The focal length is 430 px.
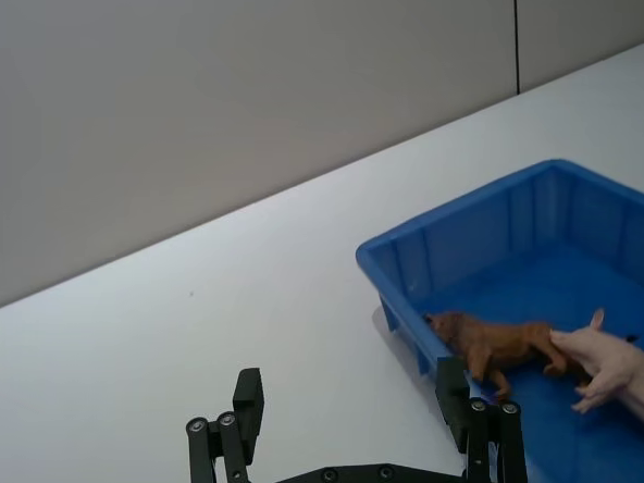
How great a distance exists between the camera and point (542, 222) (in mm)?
324

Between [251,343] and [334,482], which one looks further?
[251,343]

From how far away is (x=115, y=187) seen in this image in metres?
0.48

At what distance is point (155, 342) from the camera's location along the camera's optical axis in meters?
0.37

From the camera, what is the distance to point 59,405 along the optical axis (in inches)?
13.25

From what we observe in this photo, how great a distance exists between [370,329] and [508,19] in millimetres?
456

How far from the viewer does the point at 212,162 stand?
19.80 inches

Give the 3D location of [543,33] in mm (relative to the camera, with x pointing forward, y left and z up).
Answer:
(562, -297, 280)

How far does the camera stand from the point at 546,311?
0.28 m

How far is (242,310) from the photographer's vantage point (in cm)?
37.7

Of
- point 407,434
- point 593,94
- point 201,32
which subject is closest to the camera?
point 407,434

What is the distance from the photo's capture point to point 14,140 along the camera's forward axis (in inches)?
16.81

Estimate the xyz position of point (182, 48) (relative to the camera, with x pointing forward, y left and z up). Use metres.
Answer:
(0.438, 0.145, 0.200)

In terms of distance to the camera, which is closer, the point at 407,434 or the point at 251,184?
the point at 407,434

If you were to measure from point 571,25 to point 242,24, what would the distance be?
1.462 ft

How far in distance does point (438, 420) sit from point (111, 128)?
0.42 metres

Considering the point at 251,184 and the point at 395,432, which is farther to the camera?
the point at 251,184

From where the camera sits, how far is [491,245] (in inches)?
12.38

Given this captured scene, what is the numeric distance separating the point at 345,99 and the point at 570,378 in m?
0.39

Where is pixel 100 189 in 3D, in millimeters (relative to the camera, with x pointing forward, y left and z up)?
(475, 246, 58)

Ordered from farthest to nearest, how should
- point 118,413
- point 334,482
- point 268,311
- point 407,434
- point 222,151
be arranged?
point 222,151 → point 268,311 → point 118,413 → point 407,434 → point 334,482

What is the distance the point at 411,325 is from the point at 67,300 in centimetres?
39.4

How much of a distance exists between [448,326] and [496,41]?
452 mm
